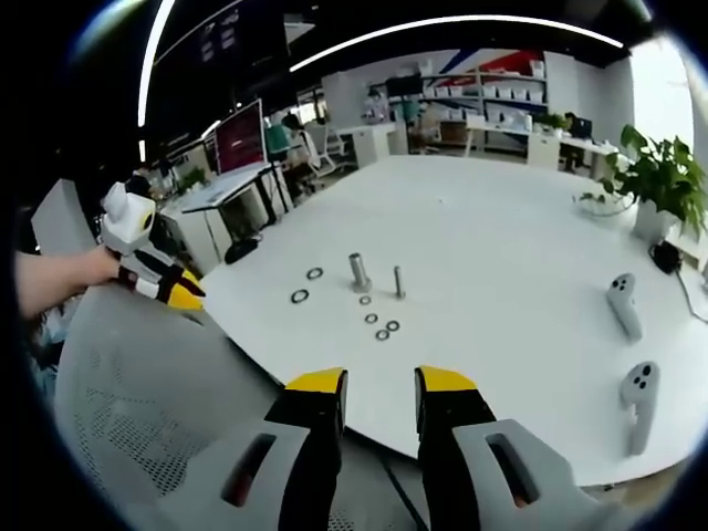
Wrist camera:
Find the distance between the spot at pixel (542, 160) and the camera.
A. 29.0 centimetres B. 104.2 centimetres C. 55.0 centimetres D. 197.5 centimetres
D. 197.5 centimetres

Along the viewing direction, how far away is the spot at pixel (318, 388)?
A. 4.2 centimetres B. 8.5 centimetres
B. 8.5 centimetres

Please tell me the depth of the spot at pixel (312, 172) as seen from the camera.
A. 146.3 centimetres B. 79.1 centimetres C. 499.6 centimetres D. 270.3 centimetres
D. 270.3 centimetres

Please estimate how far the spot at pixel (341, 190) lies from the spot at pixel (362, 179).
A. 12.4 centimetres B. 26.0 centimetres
A. 12.4 centimetres

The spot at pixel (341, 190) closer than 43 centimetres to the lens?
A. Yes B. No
B. No

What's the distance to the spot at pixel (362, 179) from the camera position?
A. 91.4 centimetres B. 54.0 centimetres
A. 91.4 centimetres

